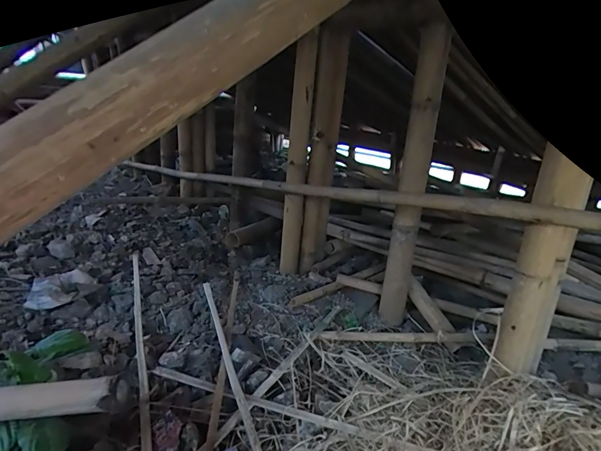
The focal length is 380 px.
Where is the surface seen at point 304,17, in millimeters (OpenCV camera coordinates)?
(4, -187, 342)

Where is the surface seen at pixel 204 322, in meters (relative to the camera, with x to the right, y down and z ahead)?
(-0.334, 0.339, 1.326)

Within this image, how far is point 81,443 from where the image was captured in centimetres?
82.1

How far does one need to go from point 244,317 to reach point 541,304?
36.46 inches

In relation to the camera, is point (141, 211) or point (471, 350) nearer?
point (471, 350)

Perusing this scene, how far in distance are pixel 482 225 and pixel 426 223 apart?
0.266 meters

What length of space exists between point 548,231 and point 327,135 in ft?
2.860

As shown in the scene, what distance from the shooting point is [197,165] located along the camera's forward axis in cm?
258.2

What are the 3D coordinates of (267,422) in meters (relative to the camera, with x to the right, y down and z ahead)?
(-0.083, 0.502, 0.968)

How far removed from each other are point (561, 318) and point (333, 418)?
0.911m

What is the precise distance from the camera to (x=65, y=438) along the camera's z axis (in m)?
0.611

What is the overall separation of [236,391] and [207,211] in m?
1.478

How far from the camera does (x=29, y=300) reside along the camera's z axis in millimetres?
1279

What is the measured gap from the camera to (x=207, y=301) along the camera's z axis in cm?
141.4

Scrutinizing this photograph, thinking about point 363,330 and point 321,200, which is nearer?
point 363,330

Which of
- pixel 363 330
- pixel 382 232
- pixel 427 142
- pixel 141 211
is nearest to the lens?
pixel 427 142

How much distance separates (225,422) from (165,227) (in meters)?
1.417

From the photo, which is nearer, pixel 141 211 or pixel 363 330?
pixel 363 330

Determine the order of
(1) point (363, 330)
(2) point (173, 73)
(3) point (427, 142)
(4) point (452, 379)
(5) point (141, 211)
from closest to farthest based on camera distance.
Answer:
(2) point (173, 73) → (4) point (452, 379) → (3) point (427, 142) → (1) point (363, 330) → (5) point (141, 211)

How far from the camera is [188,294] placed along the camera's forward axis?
57.67 inches

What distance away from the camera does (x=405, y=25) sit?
1.267 meters

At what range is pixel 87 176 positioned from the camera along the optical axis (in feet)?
0.941

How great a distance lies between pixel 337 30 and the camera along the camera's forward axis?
50.66 inches
